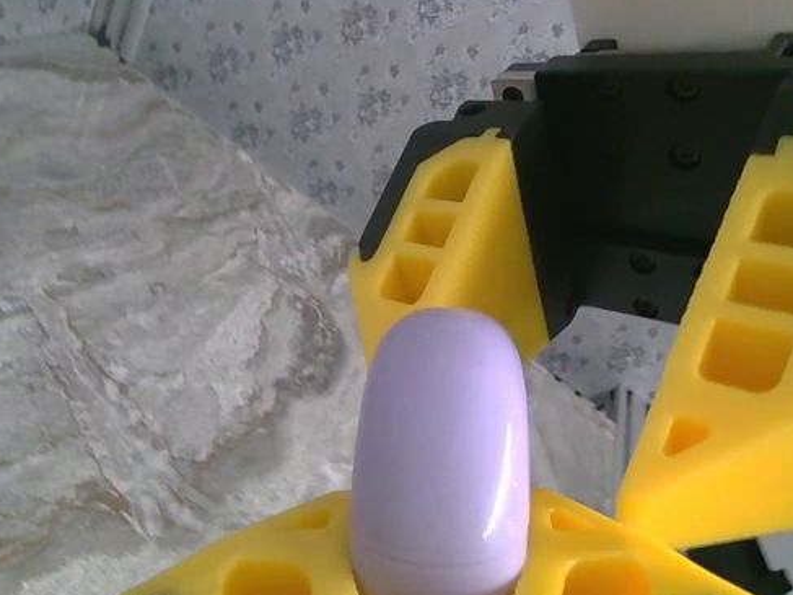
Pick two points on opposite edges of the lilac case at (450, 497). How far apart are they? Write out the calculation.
Real size ≈ 2.0 cm
Edges: (350, 497), (531, 497)
Apparent size = 531 - 350 = 181 px
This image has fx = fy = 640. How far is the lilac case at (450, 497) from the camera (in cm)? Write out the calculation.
Distance from the camera = focal length * real size / apparent size = 640 * 2.0 / 181 = 7.1 cm
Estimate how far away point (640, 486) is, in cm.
8.8
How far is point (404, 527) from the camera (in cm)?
6.4
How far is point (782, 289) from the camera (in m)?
0.097
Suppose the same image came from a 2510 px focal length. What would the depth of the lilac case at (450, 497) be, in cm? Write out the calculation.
Distance from the camera = focal length * real size / apparent size = 2510 * 2.0 / 181 = 27.7 cm
